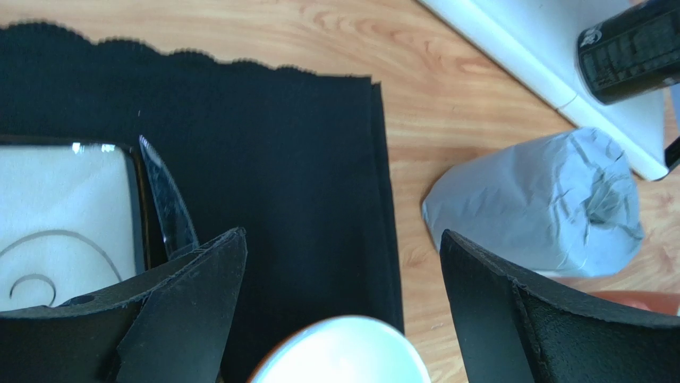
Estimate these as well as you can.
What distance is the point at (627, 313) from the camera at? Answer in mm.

~65 mm

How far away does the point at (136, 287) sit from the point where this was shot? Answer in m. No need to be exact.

~0.08 m

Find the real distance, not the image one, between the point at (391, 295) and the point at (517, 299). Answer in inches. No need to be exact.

~7 in

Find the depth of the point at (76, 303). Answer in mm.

~73 mm

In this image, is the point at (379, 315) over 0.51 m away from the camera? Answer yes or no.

no

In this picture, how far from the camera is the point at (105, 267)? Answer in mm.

~166 mm

